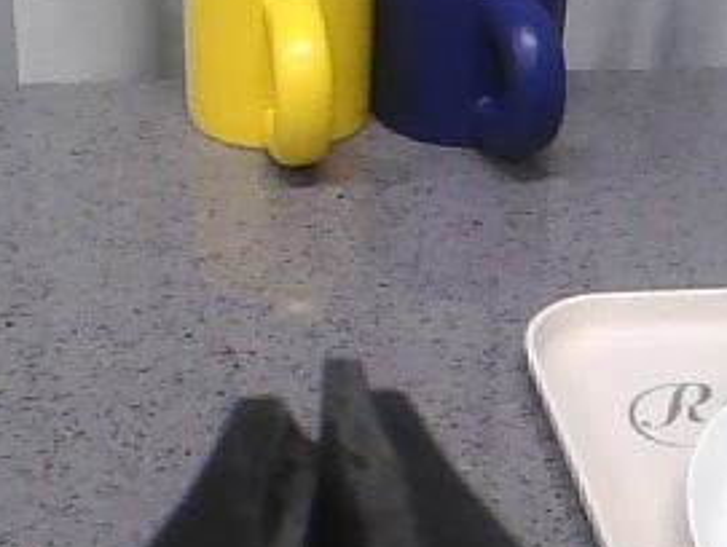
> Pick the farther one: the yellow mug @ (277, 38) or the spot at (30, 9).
The spot at (30, 9)
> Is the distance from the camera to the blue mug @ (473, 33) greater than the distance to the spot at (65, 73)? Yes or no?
No
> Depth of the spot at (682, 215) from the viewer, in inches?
Approx. 21.7in
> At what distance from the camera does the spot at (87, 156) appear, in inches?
Approx. 23.2in
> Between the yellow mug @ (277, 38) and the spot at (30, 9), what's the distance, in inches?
Approx. 6.7in
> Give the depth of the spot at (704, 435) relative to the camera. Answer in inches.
Approx. 15.1in
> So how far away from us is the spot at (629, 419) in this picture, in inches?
Approx. 16.7in
